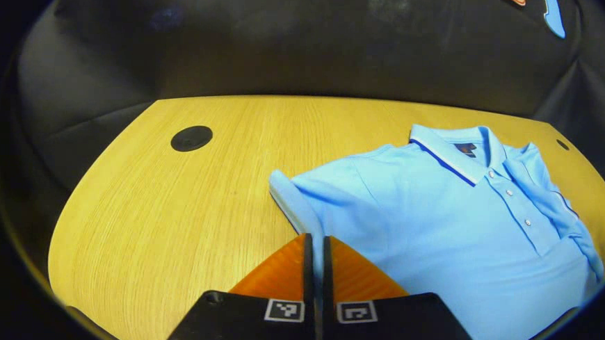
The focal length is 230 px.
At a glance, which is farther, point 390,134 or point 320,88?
point 320,88

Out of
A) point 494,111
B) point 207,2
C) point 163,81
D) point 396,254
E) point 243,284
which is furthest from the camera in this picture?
point 494,111

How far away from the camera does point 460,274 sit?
11.7cm

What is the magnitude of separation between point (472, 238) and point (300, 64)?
1.045 ft

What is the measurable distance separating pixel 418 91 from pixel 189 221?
38.9 cm

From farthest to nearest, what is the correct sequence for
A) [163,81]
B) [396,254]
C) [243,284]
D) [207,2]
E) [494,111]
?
[494,111] → [163,81] → [207,2] → [396,254] → [243,284]

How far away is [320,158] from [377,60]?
0.675 ft

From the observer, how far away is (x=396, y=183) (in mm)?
189

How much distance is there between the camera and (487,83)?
0.294 metres

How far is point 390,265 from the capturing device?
0.132 meters

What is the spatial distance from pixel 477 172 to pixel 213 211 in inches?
10.70

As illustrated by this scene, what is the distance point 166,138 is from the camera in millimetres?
233

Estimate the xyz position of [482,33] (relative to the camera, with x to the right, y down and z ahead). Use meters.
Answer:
(0.308, -0.263, 0.213)

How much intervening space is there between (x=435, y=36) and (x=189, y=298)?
1.465 feet

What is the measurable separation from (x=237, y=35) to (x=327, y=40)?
0.125m

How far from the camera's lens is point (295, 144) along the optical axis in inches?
9.06

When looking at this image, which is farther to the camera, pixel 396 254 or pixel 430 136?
pixel 430 136

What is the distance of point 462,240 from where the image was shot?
0.141 m

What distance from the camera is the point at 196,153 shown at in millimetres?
214

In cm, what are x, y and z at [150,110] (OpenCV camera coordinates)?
(-25.0, -10.1, 28.7)

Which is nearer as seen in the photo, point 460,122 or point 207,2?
point 207,2

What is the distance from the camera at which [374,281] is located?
8.9 centimetres

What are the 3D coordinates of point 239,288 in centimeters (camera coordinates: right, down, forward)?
(-2.9, 6.1, 8.4)
